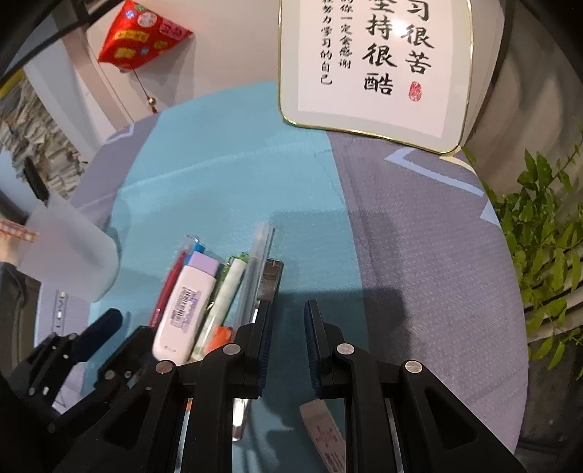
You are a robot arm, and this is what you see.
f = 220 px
what's the real distance point (387, 309) to point (223, 241)
A. 2.8 cm
B. 12.4 cm
C. 5.8 cm
=> B. 12.4 cm
How far from the camera would you say point (223, 241) is?
A. 34.6 cm
B. 73.4 cm
C. 16.3 cm
=> C. 16.3 cm
How far is point (349, 164) from where the picture was taken?
A. 4.7 cm
B. 18.1 cm
C. 7.4 cm
D. 11.5 cm
=> B. 18.1 cm
Point (341, 82) vs point (387, 309): is the first one nearer the camera?
A. Yes
B. No
=> B. No
What's the distance from my viewpoint to point (354, 258)?
A. 103.7 cm
B. 28.0 cm
C. 53.9 cm
D. 14.5 cm
=> D. 14.5 cm
